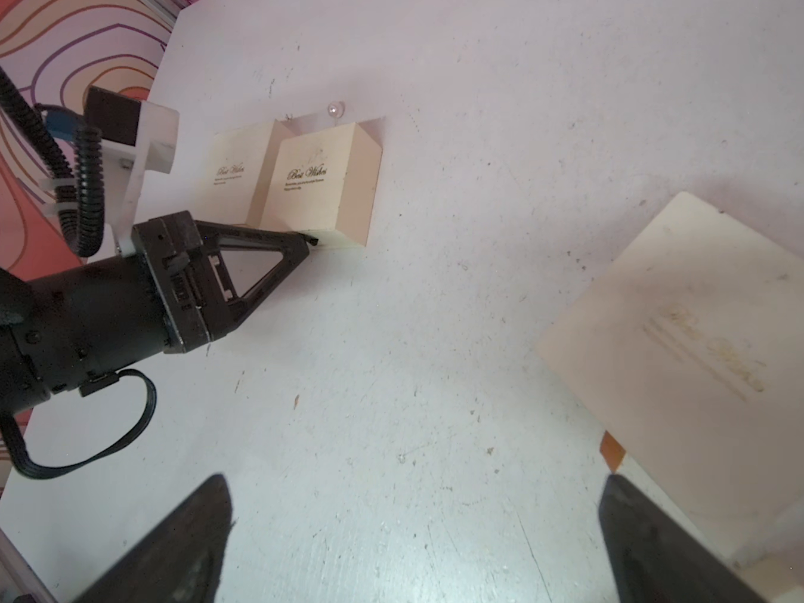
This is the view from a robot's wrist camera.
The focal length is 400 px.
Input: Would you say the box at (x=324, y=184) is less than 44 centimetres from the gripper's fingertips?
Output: Yes.
